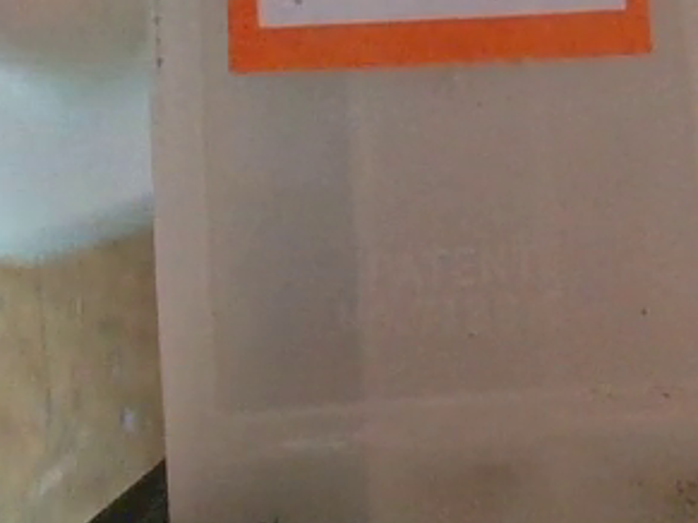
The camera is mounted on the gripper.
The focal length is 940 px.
3D dist pixel <1, 382> to pixel <622, 257>	0.07 meters
pixel <591, 493> ↔ pixel <430, 101> distance	0.03 meters
pixel <562, 320> range from camera	0.07 meters
pixel <622, 257> depth estimate	0.07 meters
greater camera distance (pixel <591, 493>, pixel <1, 382>)	pixel <1, 382>
